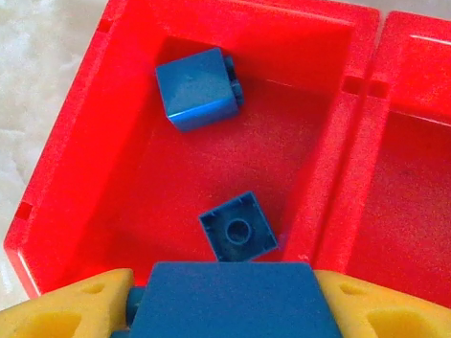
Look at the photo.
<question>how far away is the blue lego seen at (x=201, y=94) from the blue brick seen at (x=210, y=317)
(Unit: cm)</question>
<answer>14.8 cm</answer>
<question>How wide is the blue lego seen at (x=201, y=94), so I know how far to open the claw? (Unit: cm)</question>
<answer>4.5 cm</answer>
